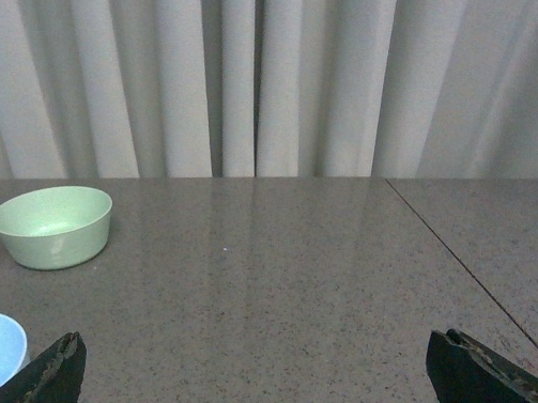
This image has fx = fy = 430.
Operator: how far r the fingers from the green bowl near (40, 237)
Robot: 32.0 cm
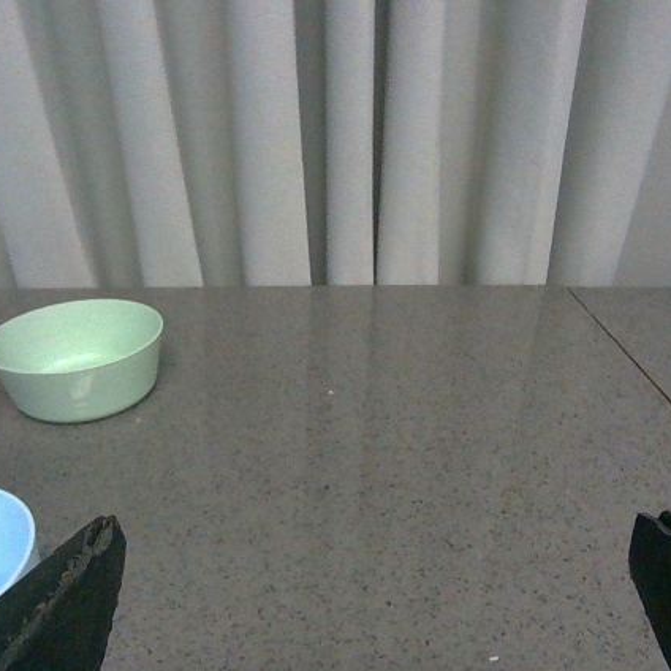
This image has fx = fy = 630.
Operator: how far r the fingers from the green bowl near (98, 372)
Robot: 31.8 cm
